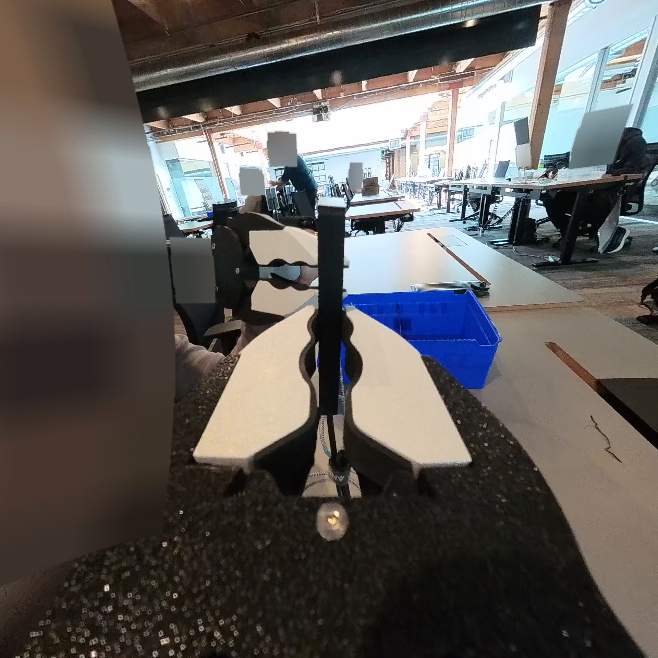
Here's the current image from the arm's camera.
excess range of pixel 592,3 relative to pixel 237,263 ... 11 feet
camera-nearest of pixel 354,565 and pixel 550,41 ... pixel 354,565
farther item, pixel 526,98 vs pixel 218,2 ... pixel 526,98
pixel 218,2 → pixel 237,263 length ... 17 feet
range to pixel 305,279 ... 1 foot
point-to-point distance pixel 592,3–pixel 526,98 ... 4 feet
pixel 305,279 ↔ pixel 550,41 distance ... 19 feet
